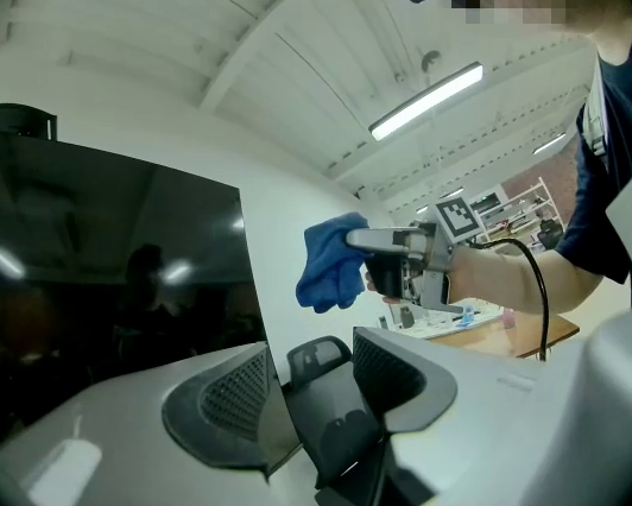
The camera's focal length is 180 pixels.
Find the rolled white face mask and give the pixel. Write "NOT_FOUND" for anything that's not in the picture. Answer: NOT_FOUND
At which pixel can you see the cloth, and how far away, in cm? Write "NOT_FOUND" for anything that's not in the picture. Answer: (330,264), 23 centimeters
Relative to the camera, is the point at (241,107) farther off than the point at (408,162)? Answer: no
